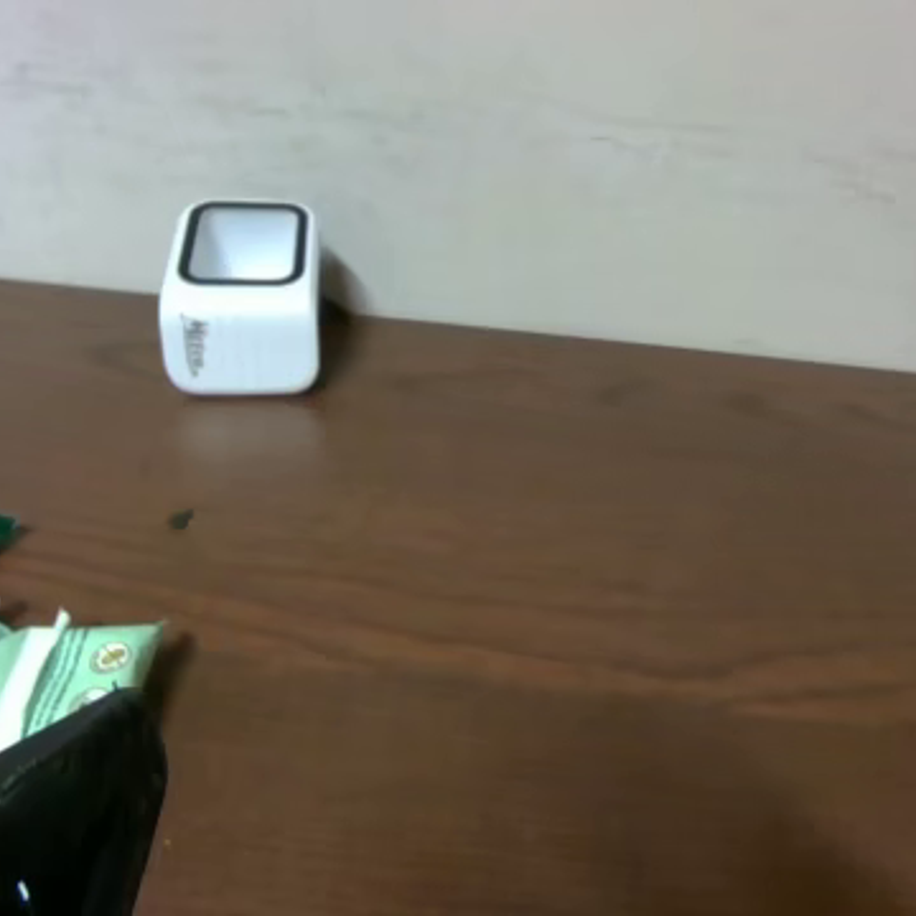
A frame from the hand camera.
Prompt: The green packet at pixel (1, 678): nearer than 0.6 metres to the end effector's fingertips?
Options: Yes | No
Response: Yes

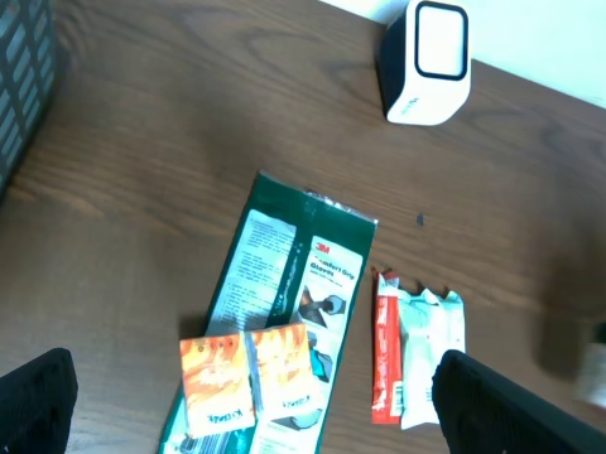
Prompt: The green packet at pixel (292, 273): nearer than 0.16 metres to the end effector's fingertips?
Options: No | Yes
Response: No

